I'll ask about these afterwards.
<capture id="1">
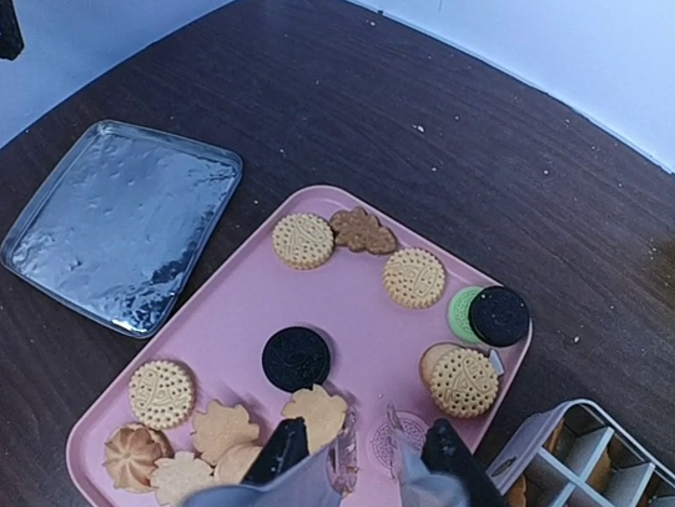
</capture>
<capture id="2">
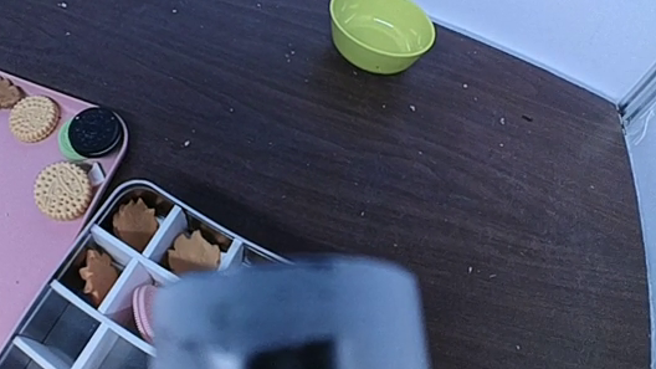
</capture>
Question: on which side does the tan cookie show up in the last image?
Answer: Left.

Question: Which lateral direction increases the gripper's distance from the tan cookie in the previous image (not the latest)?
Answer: Right.

